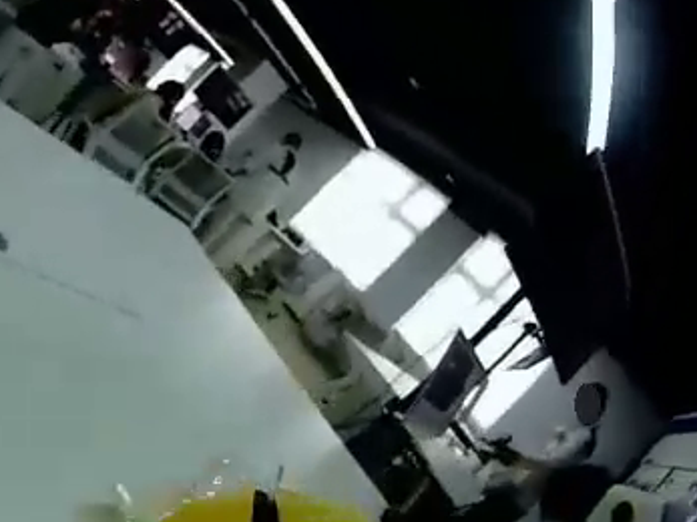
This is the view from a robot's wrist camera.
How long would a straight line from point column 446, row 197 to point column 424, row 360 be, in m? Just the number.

2.14

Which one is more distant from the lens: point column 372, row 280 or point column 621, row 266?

point column 372, row 280

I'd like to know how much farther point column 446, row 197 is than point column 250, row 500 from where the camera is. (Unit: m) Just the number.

5.43

